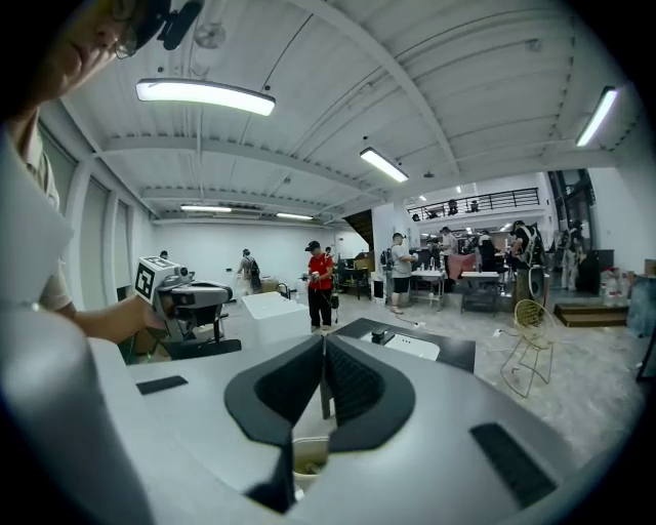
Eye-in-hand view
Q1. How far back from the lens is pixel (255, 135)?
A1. About 160 centimeters.

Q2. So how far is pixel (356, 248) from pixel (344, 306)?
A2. 305 centimeters

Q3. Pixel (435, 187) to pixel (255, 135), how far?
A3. approx 356 centimeters

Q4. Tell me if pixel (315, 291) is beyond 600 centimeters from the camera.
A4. no

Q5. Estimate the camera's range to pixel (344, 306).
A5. About 380 centimeters from the camera.

